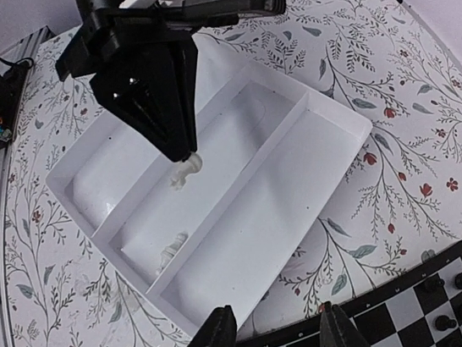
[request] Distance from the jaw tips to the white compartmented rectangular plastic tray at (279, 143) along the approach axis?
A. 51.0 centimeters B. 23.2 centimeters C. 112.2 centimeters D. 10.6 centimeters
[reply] B
